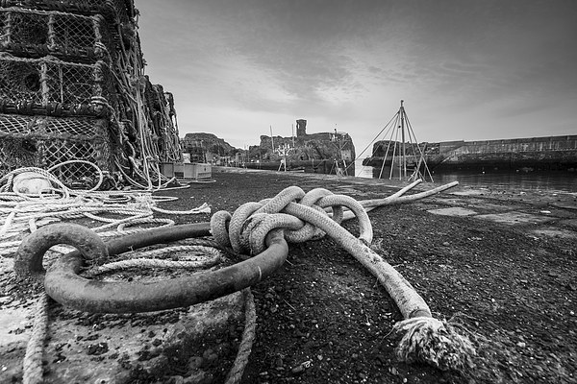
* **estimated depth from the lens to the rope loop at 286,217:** 55.0 centimetres
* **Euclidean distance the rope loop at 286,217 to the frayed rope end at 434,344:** 28.3 centimetres
